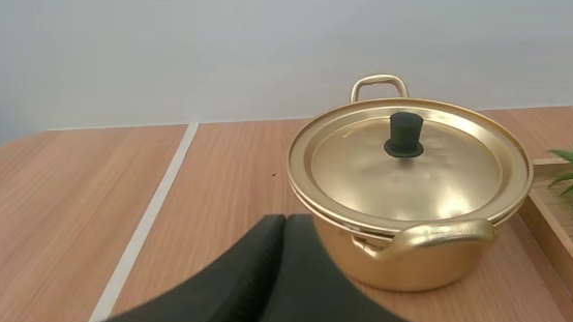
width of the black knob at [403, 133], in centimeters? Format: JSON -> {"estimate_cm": 2.1}
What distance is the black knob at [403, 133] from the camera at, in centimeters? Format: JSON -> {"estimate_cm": 27.4}
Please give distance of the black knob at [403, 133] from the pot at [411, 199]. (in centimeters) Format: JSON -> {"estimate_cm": 4.9}
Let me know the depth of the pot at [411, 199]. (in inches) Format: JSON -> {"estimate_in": 9.8}
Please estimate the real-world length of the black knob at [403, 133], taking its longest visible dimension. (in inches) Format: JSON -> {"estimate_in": 1.3}
